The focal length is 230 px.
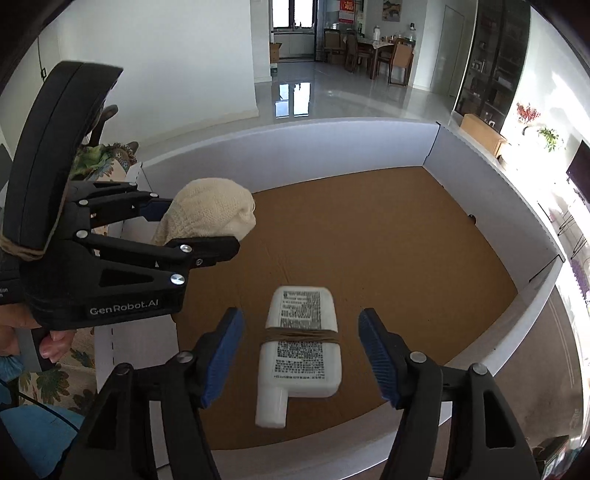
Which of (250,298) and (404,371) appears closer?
(404,371)

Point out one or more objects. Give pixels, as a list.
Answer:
- white bottle (301,347)

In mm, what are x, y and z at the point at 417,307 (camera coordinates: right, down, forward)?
(120, 55, 204)

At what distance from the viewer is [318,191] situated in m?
0.29

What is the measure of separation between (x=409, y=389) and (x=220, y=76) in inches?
74.67

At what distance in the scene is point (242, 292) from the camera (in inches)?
8.40

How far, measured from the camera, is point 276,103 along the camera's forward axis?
1.90 m

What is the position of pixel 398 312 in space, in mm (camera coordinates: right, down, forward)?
(96, 57, 202)

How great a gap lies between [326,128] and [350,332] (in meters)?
0.23

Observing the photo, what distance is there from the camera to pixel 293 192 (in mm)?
290

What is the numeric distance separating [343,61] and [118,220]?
5.22 m

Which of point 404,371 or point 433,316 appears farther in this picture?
point 433,316

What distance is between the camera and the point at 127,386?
5.1 centimetres

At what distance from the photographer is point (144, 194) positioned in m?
0.13

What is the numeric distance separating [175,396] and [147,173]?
24.6 centimetres

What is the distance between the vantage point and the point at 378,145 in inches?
11.29

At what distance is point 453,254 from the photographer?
24.1 centimetres

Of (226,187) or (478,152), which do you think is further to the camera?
(478,152)
